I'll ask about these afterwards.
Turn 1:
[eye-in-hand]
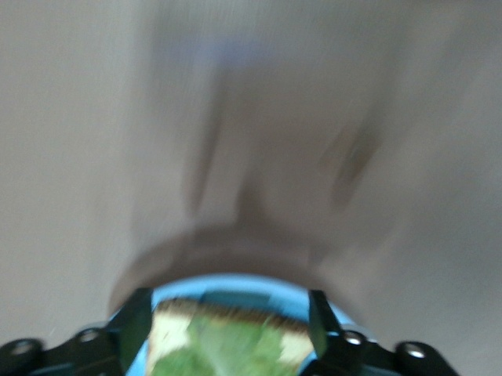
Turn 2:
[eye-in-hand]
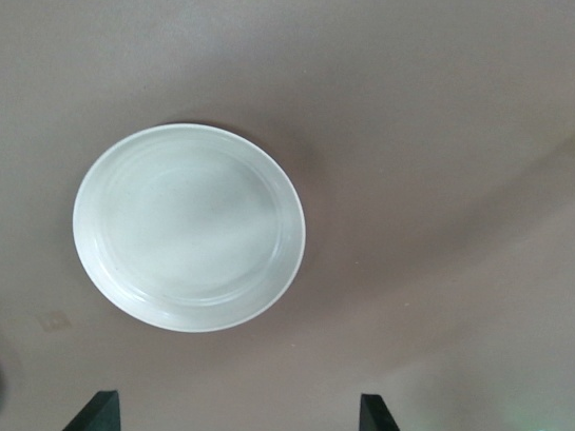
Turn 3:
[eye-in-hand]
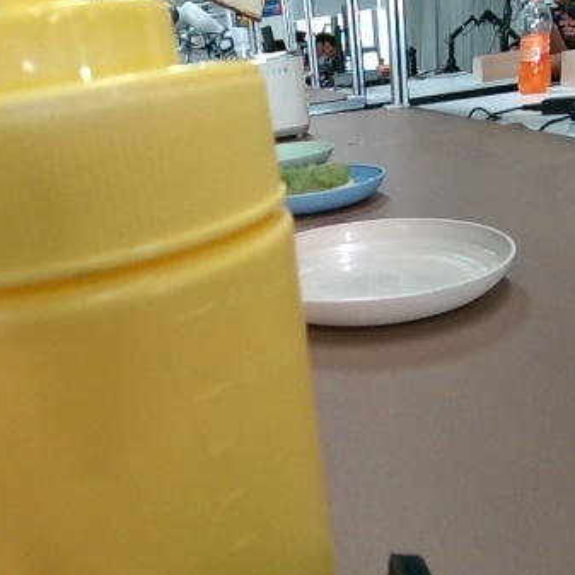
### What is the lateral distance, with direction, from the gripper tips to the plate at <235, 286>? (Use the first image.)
The arm's lateral step to align the jaws with the plate at <235, 286> is 0.1 cm right.

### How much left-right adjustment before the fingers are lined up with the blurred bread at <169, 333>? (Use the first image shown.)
The lateral move that lines the hand up with the blurred bread at <169, 333> is 4.0 cm left.

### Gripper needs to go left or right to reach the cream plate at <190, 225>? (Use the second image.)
Relative to the end effector, the cream plate at <190, 225> falls on the left.

